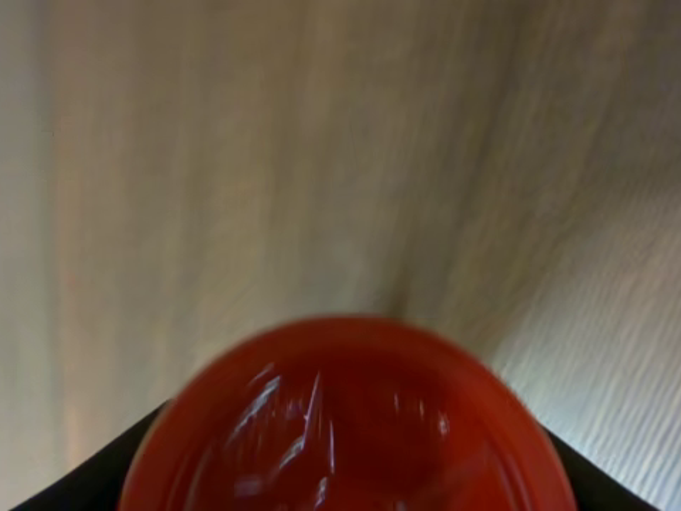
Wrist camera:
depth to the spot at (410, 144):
16.0 centimetres
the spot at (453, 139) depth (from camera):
15.2 centimetres
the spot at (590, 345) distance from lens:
14.2 centimetres
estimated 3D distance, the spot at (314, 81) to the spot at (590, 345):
13.3 centimetres
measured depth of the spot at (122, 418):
29.1 centimetres
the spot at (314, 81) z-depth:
17.5 centimetres
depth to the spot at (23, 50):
26.4 centimetres
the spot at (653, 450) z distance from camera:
13.8 centimetres
